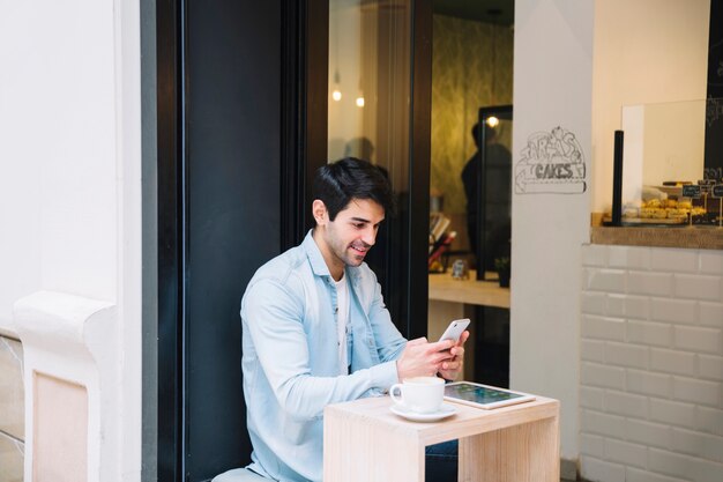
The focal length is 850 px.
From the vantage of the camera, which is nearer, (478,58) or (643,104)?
(643,104)

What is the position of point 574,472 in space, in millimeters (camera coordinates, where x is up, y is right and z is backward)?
(-1097, 1012, -4051)

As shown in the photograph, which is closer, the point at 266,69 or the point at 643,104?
the point at 266,69

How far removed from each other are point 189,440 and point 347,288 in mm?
582

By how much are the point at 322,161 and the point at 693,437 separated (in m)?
2.17

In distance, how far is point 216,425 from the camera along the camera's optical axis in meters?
2.33

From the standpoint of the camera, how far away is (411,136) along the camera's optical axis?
2795 mm

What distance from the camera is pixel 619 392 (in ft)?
12.7

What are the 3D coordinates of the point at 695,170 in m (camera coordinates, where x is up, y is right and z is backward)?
(0.30, 1.44, -3.67)

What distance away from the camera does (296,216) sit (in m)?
2.48

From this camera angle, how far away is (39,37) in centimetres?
246

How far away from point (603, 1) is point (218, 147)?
2411 mm

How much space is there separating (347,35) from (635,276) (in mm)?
1904

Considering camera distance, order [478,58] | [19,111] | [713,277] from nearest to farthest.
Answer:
[19,111], [713,277], [478,58]

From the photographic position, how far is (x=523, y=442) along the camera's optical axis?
6.55 ft

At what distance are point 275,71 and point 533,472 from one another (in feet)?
4.24

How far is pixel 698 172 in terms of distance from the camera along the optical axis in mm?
3660

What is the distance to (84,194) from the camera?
2.25 metres

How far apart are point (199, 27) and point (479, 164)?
370 cm

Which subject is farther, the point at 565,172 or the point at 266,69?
the point at 565,172

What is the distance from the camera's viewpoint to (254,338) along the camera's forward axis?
2090 mm

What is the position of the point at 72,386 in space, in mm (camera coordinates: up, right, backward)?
(-392, -779, -2297)

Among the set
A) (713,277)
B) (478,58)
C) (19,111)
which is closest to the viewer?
(19,111)
